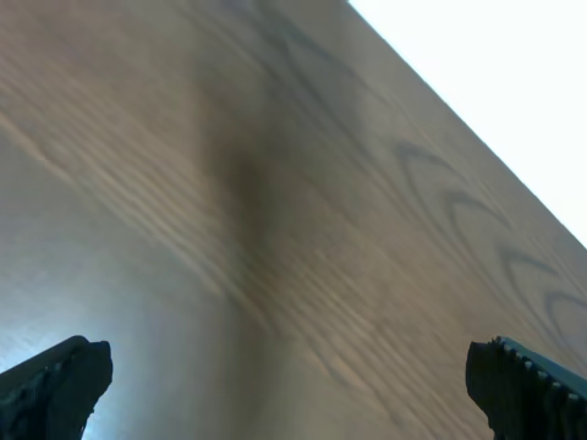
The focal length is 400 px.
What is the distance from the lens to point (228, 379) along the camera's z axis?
36.5cm

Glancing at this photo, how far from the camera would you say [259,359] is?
0.377m

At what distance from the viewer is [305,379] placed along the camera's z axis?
15.40 inches

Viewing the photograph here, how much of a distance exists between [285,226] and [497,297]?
0.954 feet

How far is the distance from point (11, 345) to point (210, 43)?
0.321 metres

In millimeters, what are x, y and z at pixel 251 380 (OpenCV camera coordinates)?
(-40, 151, 372)

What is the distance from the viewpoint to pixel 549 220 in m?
0.542

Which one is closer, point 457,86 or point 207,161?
point 207,161

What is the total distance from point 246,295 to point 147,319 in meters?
0.091

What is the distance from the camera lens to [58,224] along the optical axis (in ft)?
1.080

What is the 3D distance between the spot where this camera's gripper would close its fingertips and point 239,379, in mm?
300

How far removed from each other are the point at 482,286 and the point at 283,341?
26.4 centimetres

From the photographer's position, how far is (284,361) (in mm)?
385

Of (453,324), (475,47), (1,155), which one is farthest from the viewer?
(453,324)

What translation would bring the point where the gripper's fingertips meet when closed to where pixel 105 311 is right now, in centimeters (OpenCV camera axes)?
(-15.8, 4.3, 23.9)

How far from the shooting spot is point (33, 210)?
32.4cm

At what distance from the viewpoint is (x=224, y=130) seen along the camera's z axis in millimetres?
390

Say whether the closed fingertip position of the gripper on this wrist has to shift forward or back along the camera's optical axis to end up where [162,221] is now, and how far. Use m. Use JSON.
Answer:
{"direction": "forward", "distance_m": 0.264}

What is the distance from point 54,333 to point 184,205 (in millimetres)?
148

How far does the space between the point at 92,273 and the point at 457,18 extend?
1.401ft

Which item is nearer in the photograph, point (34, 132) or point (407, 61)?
point (34, 132)

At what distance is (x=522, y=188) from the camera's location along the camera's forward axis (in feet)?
1.741

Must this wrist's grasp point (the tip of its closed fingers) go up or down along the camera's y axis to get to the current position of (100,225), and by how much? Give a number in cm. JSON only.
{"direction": "up", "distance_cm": 2.9}

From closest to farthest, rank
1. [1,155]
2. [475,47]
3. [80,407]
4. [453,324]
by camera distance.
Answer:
[80,407], [1,155], [475,47], [453,324]

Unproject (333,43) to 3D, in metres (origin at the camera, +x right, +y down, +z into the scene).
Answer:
(0.045, -0.200, 0.448)

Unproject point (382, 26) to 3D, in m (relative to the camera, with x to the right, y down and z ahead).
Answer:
(0.104, -0.227, 0.465)

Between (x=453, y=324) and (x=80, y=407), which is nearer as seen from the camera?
(x=80, y=407)
